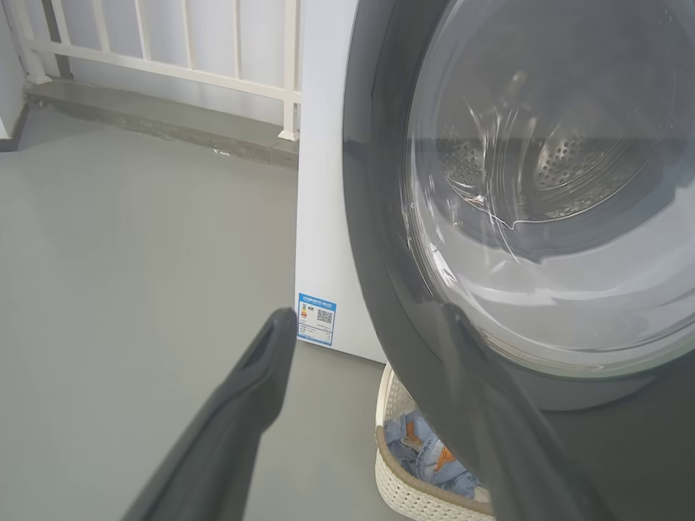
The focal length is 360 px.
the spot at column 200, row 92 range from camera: 1.41 m
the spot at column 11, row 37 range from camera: 1.32 m
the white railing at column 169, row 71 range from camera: 1.32 m
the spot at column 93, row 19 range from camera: 1.29 m
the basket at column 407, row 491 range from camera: 0.40 m
